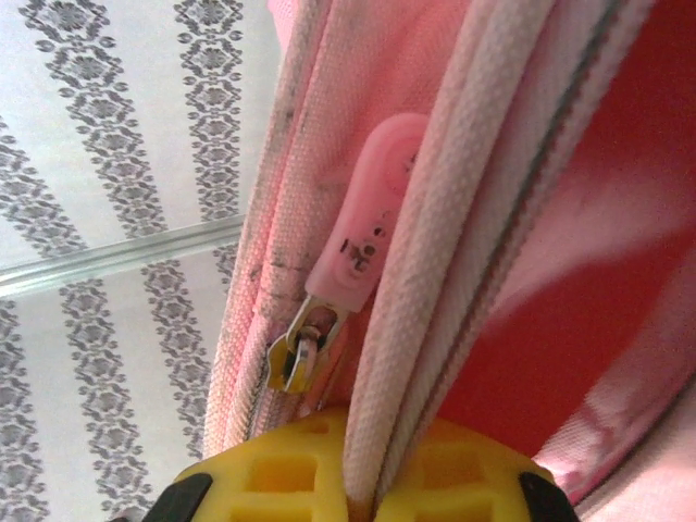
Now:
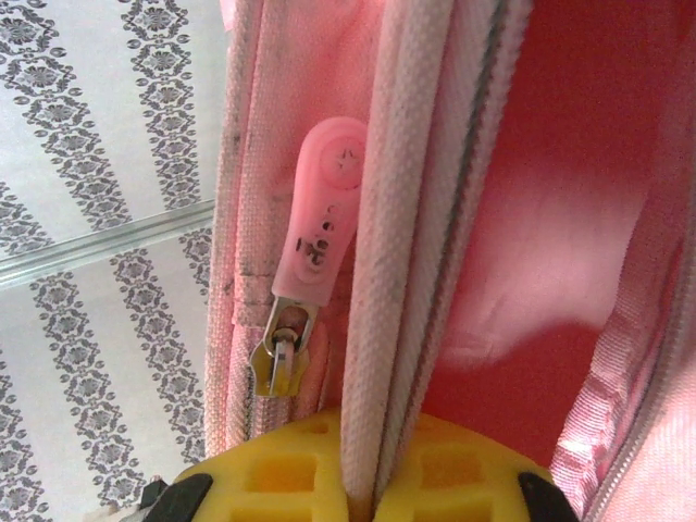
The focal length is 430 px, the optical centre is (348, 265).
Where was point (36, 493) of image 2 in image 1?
[41, 514]
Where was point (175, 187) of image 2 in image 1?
[214, 197]
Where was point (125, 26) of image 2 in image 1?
[177, 18]
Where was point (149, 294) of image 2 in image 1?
[178, 307]
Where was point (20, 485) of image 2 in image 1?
[24, 504]
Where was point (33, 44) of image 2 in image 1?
[82, 31]
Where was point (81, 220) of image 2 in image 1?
[116, 225]
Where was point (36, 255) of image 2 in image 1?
[68, 259]
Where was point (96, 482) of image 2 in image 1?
[104, 507]
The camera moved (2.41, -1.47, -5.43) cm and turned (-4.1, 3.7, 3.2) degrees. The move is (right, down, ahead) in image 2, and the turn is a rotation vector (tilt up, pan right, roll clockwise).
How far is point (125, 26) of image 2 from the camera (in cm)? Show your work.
In image 1: (177, 18)
Lens distortion: small
Without the rotation = (177, 18) rotated by (4.1, -3.7, -3.2) degrees = (120, -21)
Parallax in y = -21 - 26 = -47 px
Pixels from centre = -21 - 265 = -286 px
Depth = (focal length × move down - pixels from centre × move ahead) / parallax = (430 × (-1.47) - (-286) × (-5.43)) / (-47) = (-632.1 - 1552.98) / (-47) = -2185.08 / (-47) = 46.5 cm
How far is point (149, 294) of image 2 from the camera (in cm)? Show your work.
In image 1: (178, 307)
Lens distortion: small
Without the rotation = (178, 307) rotated by (4.1, -3.7, -3.2) degrees = (148, 287)
Parallax in y = 287 - 294 = -7 px, too small to triangulate
Depth by eye ≈ 81.7 cm
